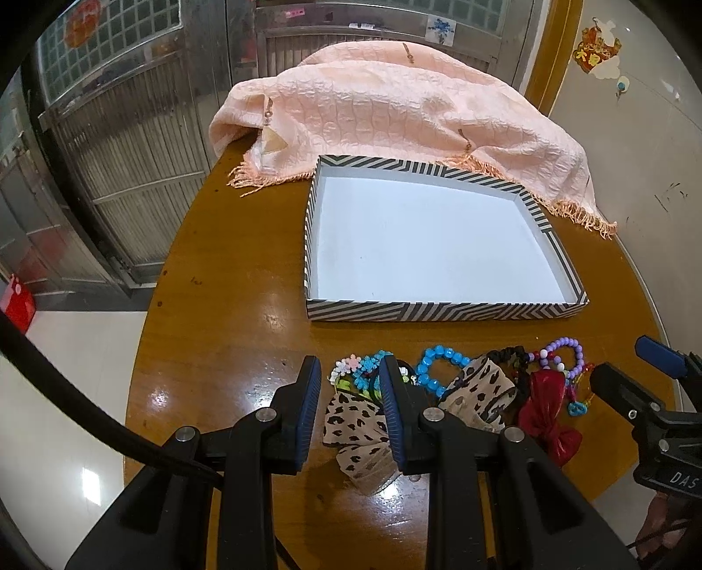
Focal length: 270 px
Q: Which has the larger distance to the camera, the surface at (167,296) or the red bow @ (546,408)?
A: That would be the surface at (167,296).
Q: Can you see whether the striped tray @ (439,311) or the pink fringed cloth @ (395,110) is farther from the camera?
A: Farther: the pink fringed cloth
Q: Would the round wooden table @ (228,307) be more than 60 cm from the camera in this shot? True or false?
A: False.
